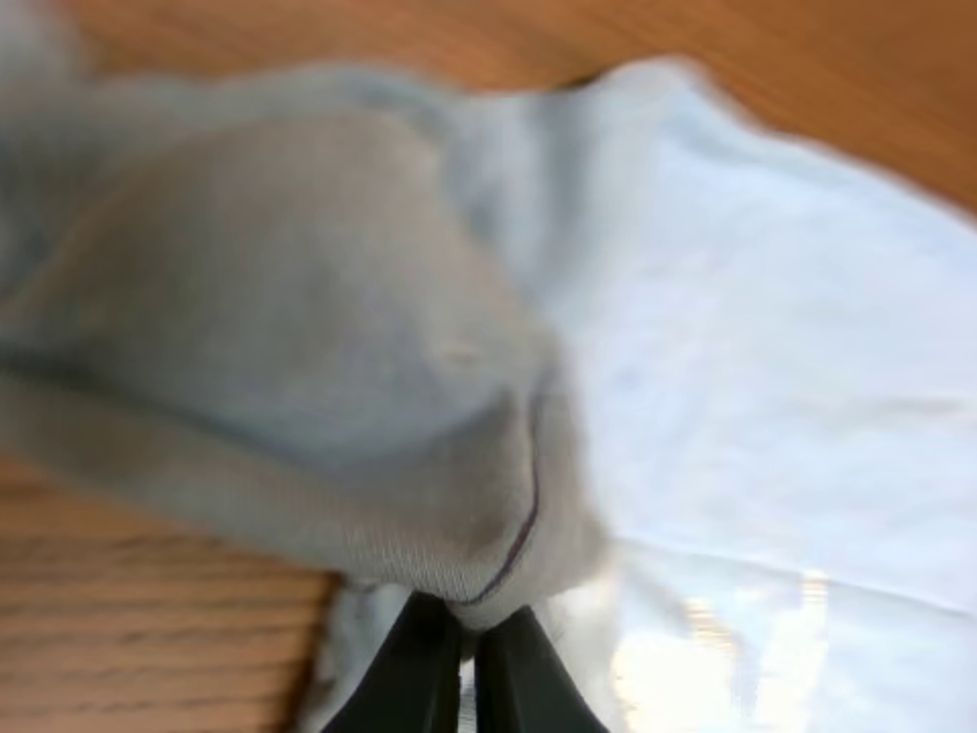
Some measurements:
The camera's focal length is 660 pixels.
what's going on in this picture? a dark gripper is at a fold of pale, greyish-white fabric, with more of the fabric spread out around it.
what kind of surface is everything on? it's a brown surface with a wood-grain look.
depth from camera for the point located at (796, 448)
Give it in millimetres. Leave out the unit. 201
